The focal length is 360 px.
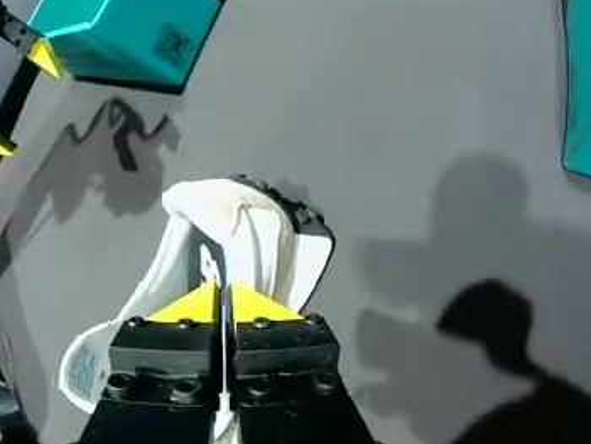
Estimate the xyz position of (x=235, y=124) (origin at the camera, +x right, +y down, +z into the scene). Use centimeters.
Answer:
(-5.8, -9.6, 34.0)

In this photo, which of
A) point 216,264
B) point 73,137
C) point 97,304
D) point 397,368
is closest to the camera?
point 216,264

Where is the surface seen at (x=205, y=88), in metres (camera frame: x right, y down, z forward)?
(-0.099, -0.148, 0.371)

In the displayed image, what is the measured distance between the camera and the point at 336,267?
270 mm

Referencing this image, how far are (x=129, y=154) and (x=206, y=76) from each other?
14.3 centimetres

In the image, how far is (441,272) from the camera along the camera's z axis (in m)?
0.235

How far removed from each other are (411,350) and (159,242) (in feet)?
0.870

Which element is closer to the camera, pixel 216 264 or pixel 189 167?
pixel 216 264

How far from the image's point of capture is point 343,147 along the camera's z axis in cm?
28.4

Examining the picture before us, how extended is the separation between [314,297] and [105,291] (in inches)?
10.37

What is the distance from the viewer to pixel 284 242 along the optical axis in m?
0.231

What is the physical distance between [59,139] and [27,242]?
0.201m

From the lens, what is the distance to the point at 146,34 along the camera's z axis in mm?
317

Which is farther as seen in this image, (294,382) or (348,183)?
(348,183)

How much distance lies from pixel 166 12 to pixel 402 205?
31.6cm

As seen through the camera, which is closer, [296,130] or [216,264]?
[216,264]

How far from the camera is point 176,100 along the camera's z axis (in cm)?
38.9

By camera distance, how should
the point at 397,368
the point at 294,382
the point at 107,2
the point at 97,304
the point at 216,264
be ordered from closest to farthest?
the point at 294,382 < the point at 216,264 < the point at 397,368 < the point at 107,2 < the point at 97,304

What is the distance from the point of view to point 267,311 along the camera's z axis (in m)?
0.097

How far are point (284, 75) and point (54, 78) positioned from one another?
615 millimetres

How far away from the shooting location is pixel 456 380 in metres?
0.214

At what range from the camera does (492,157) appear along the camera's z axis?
228mm

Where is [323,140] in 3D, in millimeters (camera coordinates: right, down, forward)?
(24, -67, 294)
